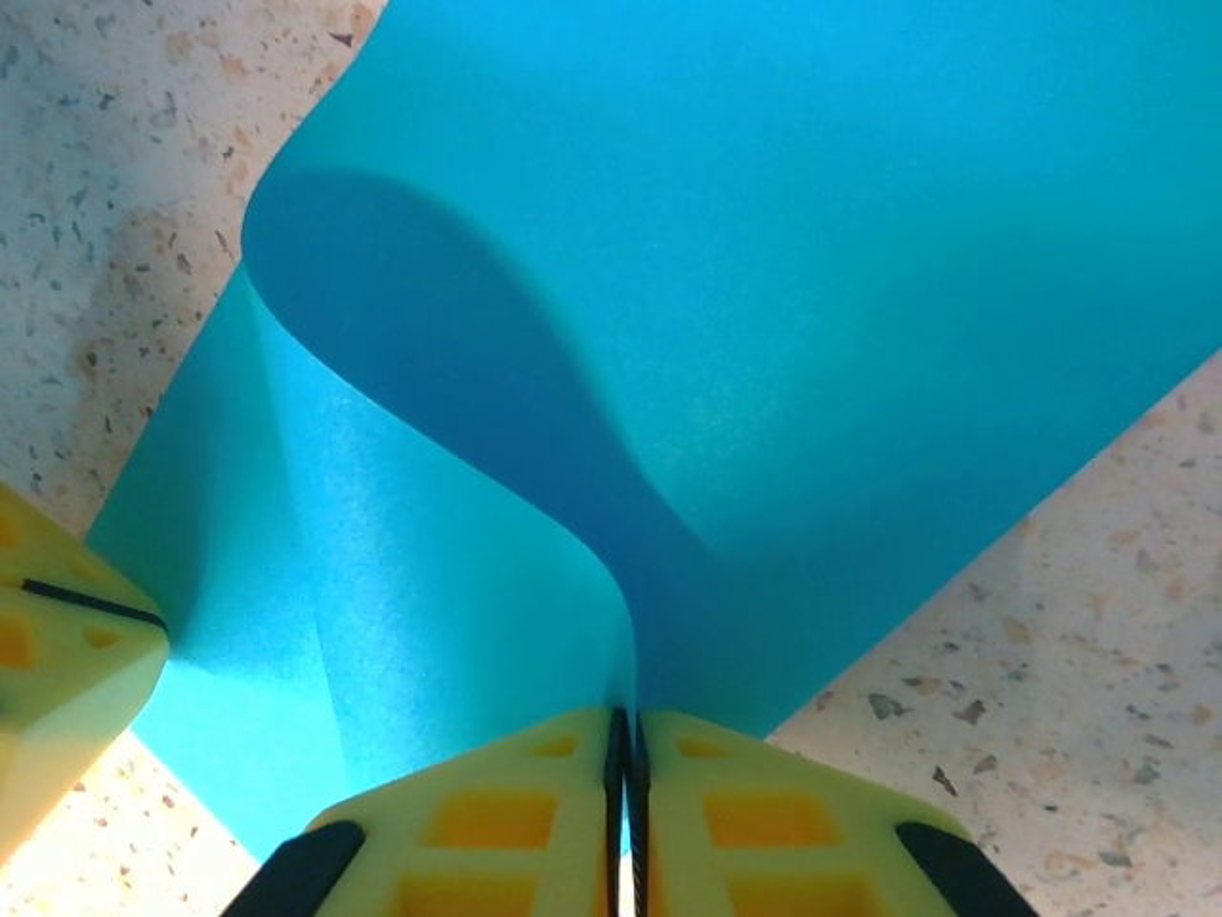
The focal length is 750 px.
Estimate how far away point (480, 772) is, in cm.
7.2
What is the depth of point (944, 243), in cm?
7.8
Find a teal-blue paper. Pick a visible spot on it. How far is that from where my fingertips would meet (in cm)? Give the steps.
Where the fingertips would meet: at (624, 744), depth ≈ 9.3 cm
Teal-blue paper: at (684, 319), depth ≈ 8.8 cm
Ahead = object depth - fingertip depth = 8.8 - 9.3 = -0.5 cm
Right of the fingertips ≈ 0.7 cm
Down from the fingertips ≈ -5.2 cm
Straight-line distance = sqrt(ahead^2 + right^2 + down^2) = sqrt((-0.5)^2 + 0.7^2 + (-5.2)^2) = 5.3 cm
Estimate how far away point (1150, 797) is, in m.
0.09
